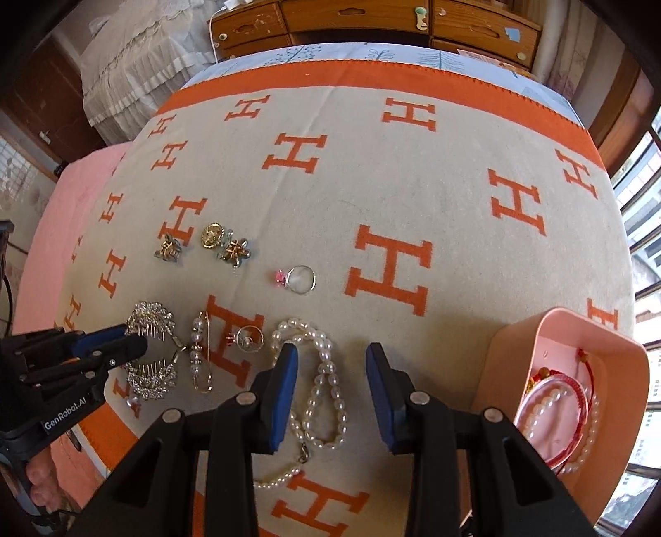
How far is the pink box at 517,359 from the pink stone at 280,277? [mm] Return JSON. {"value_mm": 128}
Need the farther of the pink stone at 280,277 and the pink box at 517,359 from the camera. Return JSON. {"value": "pink stone"}
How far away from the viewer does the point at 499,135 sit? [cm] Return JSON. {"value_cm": 15.5}
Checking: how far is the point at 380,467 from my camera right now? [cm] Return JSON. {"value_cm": 10.8}
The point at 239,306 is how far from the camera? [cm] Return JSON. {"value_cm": 14.8}
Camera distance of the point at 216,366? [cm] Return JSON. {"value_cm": 13.9}
